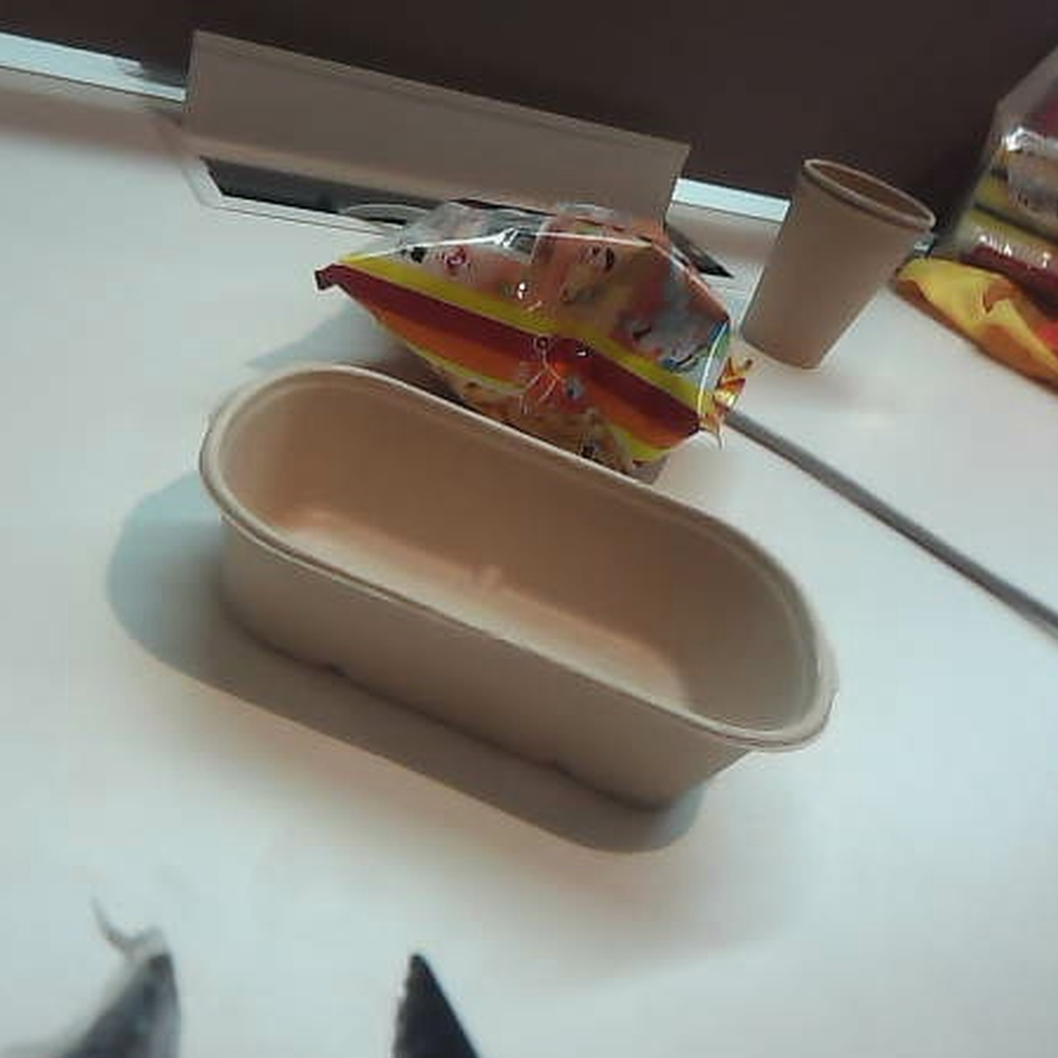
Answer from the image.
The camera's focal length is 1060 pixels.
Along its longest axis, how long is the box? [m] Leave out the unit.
0.176

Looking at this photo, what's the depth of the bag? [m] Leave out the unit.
0.414

